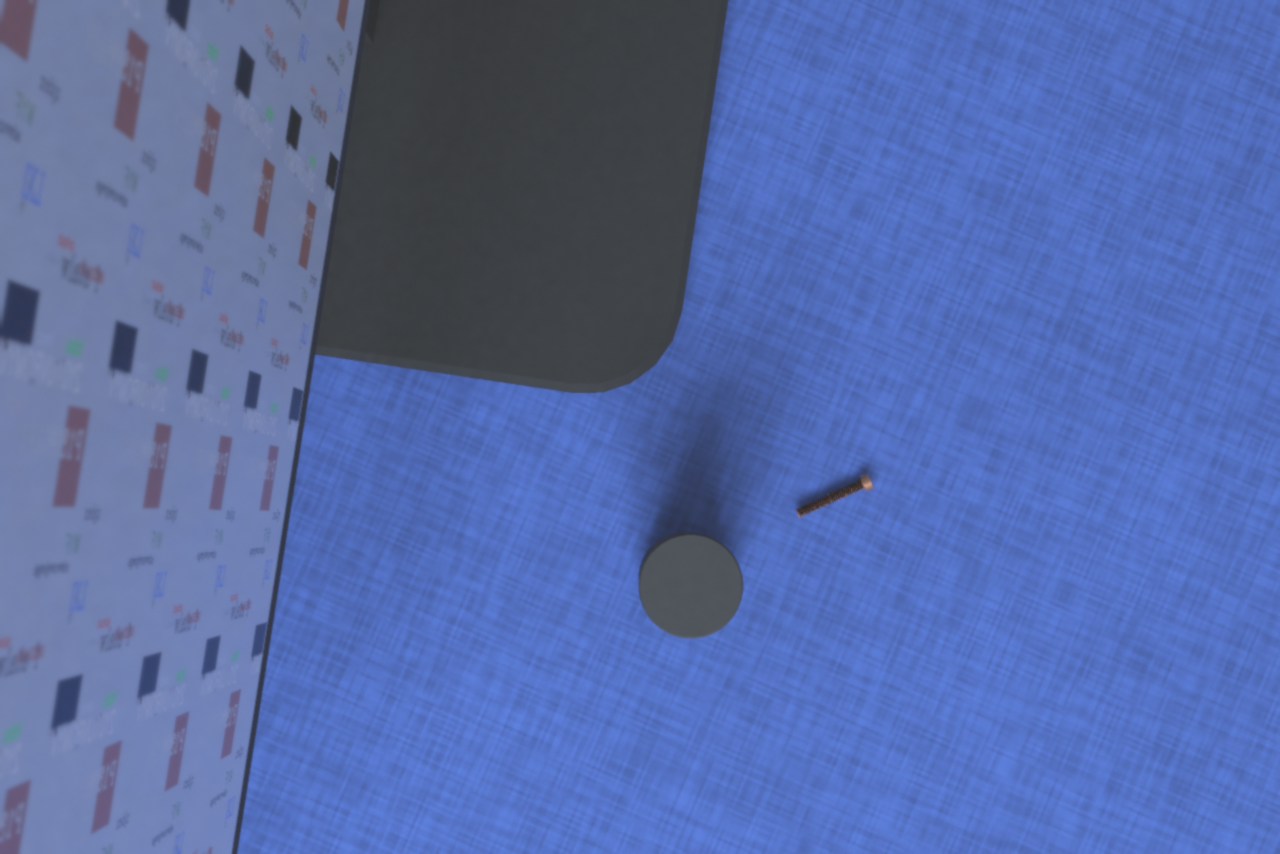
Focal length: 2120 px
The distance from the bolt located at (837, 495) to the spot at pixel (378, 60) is 0.166 m.
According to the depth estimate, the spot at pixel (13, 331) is 0.254 m from the camera.
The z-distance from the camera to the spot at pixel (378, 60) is 0.557 m.
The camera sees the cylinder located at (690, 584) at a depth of 0.500 m.
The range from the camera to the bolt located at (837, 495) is 0.559 m.
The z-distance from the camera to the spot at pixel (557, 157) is 0.556 m.
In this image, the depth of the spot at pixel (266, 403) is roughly 0.426 m.
